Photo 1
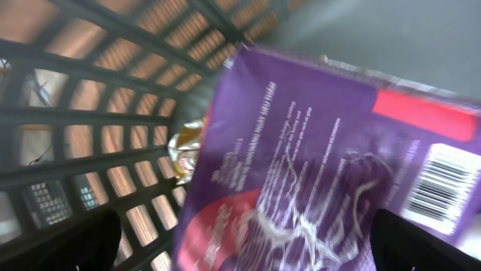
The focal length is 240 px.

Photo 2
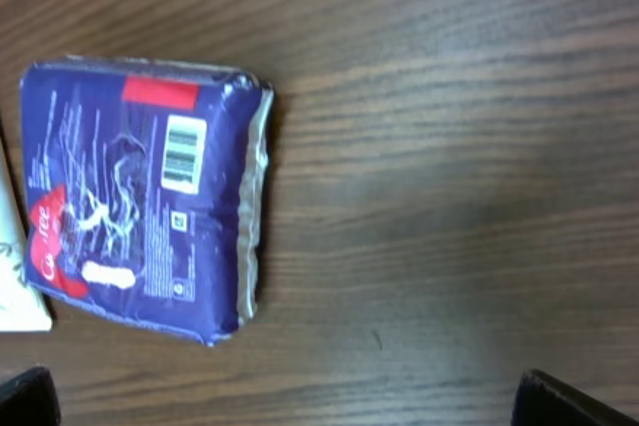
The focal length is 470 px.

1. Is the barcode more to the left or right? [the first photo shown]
right
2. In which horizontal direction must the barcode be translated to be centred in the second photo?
right
